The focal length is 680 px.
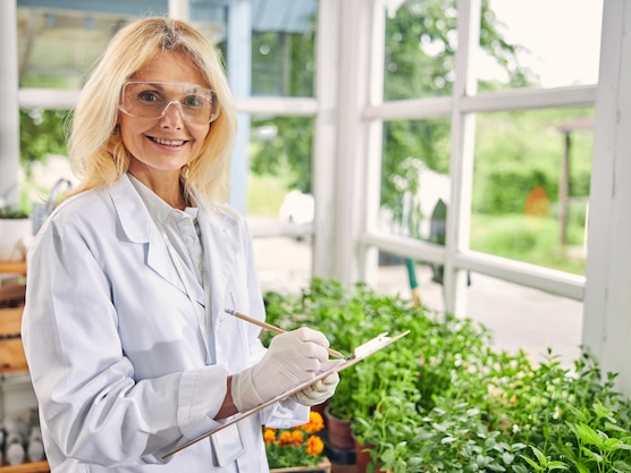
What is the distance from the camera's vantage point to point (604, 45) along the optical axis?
1.68 meters

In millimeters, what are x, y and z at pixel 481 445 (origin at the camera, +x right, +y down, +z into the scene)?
(369, 464, 1519)

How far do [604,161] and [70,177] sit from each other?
189cm

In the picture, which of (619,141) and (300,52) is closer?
(619,141)

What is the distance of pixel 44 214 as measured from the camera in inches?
86.0

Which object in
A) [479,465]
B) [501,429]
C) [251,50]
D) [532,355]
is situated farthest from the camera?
[251,50]

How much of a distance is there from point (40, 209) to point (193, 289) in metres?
1.08

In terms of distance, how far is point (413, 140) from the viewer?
10.1 ft

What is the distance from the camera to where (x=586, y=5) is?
1897 mm

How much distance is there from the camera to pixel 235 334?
1.42 meters

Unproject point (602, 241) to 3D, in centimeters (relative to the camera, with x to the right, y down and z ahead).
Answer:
(71, 1, 171)

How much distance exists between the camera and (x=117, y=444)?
1105 millimetres

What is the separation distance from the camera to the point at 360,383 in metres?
1.99

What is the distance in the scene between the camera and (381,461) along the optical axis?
1731 mm

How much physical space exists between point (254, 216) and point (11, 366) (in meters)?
1.16

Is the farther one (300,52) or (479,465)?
(300,52)

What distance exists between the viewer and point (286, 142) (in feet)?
9.66

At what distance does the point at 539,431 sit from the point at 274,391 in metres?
0.73

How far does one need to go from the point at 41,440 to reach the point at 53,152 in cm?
108

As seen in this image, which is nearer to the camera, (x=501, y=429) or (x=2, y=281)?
(x=501, y=429)

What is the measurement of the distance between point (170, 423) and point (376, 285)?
1.94 meters

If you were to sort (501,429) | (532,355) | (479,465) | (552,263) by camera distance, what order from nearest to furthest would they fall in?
(479,465) → (501,429) → (532,355) → (552,263)

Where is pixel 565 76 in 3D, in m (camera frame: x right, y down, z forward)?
(0.73, -0.47, 2.00)
